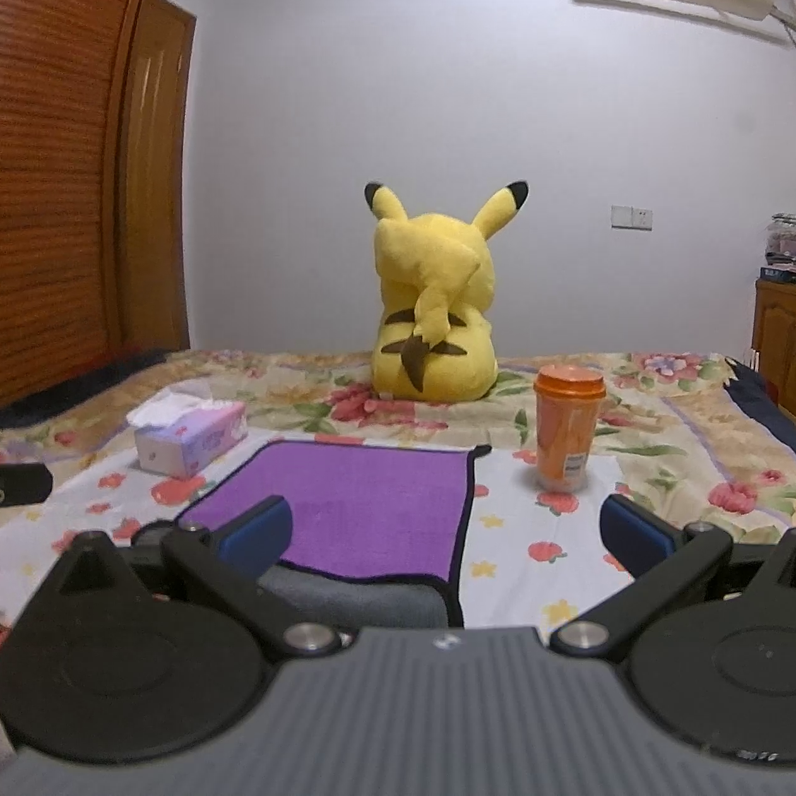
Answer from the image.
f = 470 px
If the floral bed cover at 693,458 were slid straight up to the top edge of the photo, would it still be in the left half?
No

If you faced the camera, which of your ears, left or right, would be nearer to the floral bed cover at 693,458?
Left

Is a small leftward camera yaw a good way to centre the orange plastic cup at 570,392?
No

